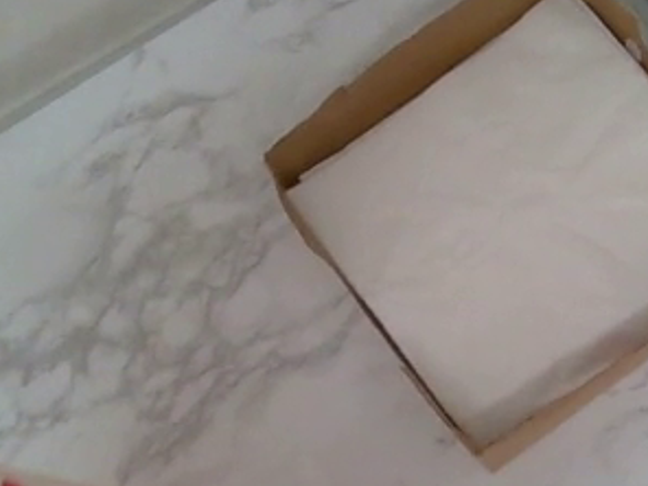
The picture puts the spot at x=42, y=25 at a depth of 610 mm.
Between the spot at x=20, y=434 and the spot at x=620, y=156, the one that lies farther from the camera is the spot at x=20, y=434.
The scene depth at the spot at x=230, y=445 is 493 mm.
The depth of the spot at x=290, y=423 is 487 mm.
